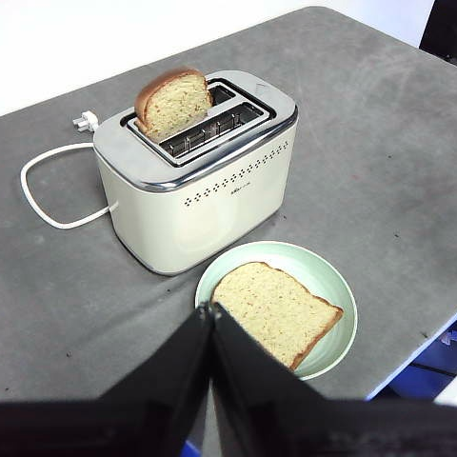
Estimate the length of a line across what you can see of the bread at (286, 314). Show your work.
Real size: about 13.7 cm
Edge pixels: (236, 269), (317, 341)
Size in the image = sqrt((317 - 236)^2 + (341 - 269)^2) = 108 px
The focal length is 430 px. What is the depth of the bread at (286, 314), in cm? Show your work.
Distance = focal length * real size / size in the image = 430 * 13.7 / 108 = 54.5 cm
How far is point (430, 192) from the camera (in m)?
0.699
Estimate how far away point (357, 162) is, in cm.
75.0
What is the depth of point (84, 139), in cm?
79.4
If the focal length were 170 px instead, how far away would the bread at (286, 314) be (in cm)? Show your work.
Distance = focal length * real size / size in the image = 170 * 13.7 / 108 = 21.6 cm
